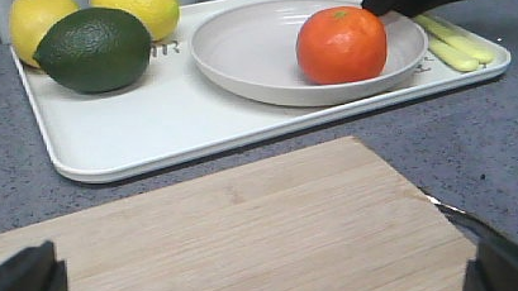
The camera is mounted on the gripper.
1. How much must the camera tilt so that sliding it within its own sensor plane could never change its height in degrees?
58
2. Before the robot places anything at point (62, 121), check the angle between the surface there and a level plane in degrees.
1
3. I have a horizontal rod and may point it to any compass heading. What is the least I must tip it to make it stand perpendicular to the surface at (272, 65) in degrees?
90
